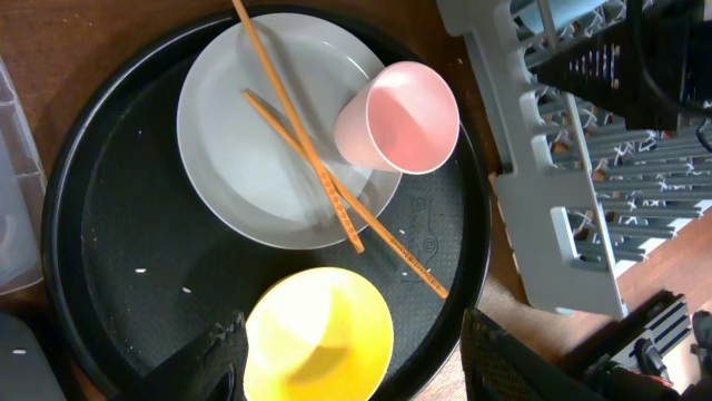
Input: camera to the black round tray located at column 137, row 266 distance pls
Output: 10.3 in
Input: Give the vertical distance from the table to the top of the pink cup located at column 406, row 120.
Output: 3.6 in
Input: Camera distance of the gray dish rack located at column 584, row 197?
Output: 11.7 in
